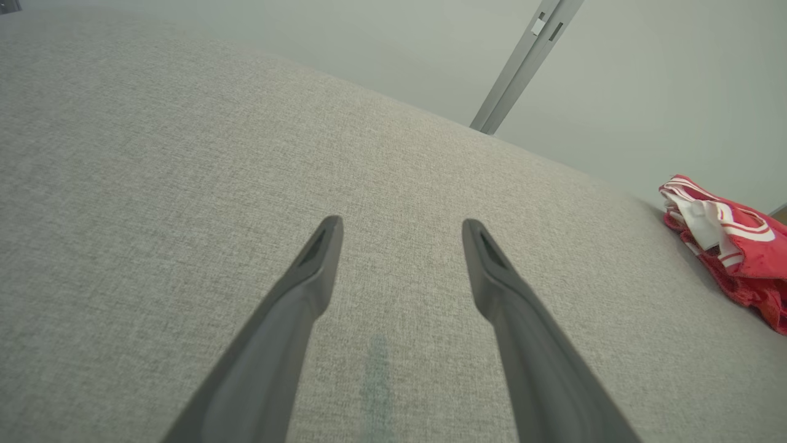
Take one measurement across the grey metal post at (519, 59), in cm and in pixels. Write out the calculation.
Physical size ≈ 6.1 cm
Edge pixels: (511, 53), (536, 70)
Apparent size = sqrt((536 - 511)^2 + (70 - 53)^2) = 30 px
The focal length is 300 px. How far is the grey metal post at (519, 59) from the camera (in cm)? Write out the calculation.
Depth = focal length * physical size / apparent size = 300 * 6.1 / 30 = 61.0 cm
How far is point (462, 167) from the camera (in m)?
0.280
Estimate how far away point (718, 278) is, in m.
0.311
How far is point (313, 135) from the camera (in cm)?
23.2
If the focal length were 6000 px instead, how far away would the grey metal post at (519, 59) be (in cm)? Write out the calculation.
Depth = focal length * physical size / apparent size = 6000 * 6.1 / 30 = 1220.0 cm
